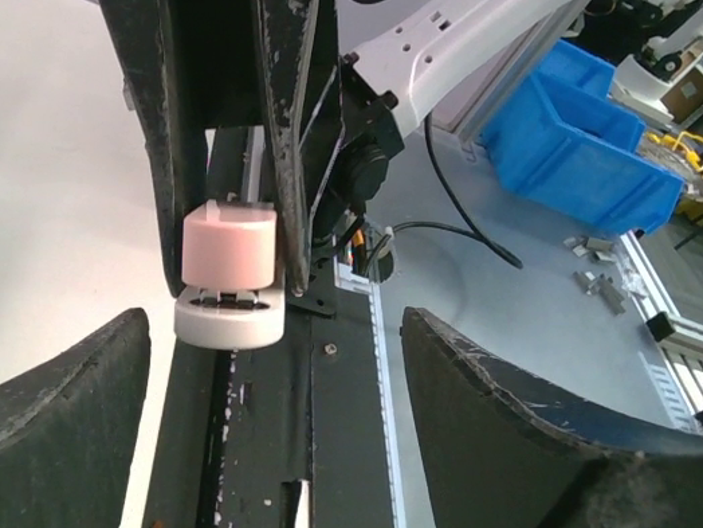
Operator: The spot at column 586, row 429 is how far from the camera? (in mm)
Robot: Approximately 77 mm.
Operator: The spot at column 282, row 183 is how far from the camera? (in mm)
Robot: Approximately 153 mm.
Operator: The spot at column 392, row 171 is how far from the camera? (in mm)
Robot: Approximately 678 mm.
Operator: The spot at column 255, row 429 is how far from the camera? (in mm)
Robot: Approximately 373 mm.
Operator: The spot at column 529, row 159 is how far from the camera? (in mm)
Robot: Approximately 748 mm.
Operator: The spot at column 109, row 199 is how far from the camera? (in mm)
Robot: Approximately 436 mm.
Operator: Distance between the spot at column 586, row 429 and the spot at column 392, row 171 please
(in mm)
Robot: Approximately 615 mm.
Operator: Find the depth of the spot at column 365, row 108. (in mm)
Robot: Approximately 410 mm.
